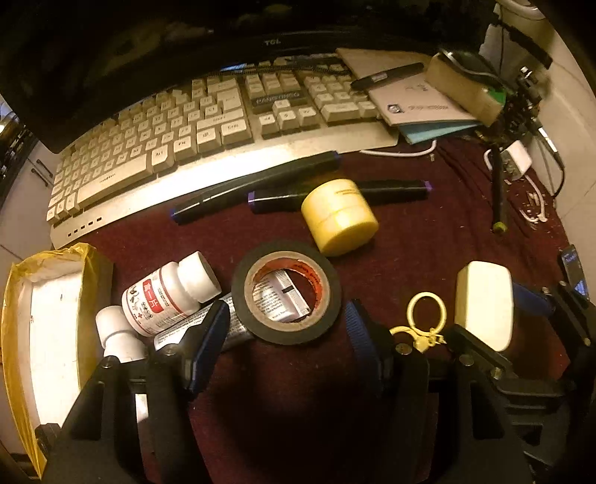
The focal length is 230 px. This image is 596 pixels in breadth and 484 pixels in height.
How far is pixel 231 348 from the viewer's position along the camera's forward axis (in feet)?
0.418

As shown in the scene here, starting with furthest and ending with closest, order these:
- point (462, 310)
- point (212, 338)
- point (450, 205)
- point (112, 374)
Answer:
point (450, 205) → point (462, 310) → point (212, 338) → point (112, 374)

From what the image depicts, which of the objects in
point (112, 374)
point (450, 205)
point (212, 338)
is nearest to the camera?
point (112, 374)

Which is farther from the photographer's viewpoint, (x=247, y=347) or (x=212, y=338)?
(x=247, y=347)

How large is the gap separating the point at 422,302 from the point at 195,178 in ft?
0.666

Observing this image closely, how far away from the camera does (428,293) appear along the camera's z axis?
0.132 m

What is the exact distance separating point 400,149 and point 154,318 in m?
0.243

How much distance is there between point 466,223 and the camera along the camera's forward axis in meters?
0.151

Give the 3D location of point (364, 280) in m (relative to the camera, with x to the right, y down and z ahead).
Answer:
(0.049, 0.023, 0.140)

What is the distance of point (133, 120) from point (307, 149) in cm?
20.3

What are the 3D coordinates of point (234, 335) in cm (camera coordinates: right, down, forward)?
(-3.0, 5.2, 12.2)

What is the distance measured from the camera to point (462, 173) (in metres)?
0.173

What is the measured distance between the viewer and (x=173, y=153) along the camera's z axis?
0.591 ft

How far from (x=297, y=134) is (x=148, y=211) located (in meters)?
0.153

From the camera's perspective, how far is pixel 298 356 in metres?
0.123

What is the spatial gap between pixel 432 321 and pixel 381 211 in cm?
8.8

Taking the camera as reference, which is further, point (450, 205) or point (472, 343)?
point (450, 205)

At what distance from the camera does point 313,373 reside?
0.118 metres

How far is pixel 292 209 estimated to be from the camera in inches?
6.54

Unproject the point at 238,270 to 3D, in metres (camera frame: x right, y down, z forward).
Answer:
(-0.027, 0.014, 0.125)

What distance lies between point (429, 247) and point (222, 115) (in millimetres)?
212

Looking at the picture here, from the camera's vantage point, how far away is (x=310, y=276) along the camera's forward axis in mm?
136
